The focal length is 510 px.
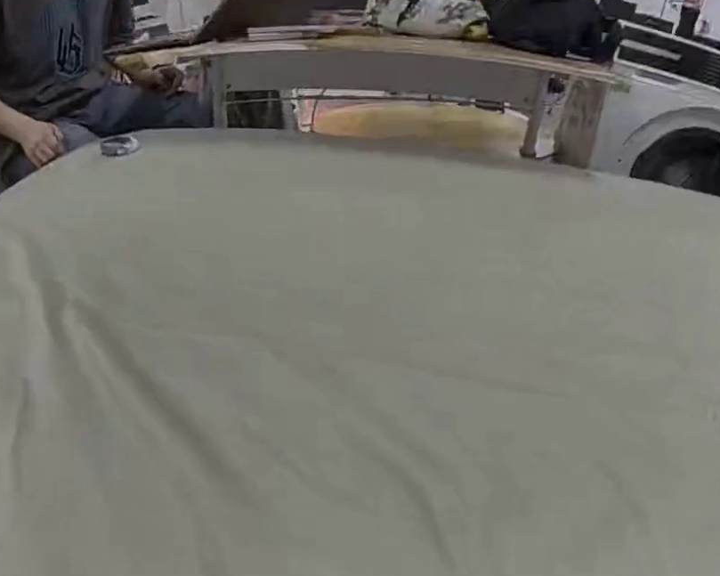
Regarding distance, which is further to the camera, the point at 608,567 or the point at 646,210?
the point at 646,210

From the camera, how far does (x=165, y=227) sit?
0.562 m

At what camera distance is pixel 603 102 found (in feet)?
3.451

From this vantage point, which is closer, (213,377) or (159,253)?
(213,377)

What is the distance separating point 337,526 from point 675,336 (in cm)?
33.3

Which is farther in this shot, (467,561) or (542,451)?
(542,451)

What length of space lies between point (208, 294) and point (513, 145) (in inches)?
44.90

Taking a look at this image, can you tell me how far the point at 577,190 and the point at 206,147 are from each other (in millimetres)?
602

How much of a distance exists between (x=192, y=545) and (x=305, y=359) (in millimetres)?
154

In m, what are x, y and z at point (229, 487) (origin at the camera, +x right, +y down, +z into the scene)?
(-0.077, 0.104, 0.265)

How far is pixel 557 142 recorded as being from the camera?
3.941 ft

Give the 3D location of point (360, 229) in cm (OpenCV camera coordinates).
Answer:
(-0.1, -6.2, 54.6)

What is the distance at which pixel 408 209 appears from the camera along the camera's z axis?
23.60 inches

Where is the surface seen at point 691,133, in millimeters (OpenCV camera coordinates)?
(760, -422, 1033)

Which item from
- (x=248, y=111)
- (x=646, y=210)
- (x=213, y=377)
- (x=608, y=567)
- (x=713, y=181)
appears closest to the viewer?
(x=608, y=567)

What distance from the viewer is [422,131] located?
1471 millimetres

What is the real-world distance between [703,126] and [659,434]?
1074mm

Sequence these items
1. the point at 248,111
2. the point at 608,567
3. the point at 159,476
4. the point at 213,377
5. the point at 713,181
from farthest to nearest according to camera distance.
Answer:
the point at 248,111
the point at 713,181
the point at 213,377
the point at 159,476
the point at 608,567

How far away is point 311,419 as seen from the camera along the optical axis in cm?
30.6

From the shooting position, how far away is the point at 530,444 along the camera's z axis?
0.926 feet

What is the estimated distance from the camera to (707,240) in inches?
23.16

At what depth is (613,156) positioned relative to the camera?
111.5cm

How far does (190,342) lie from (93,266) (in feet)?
0.639
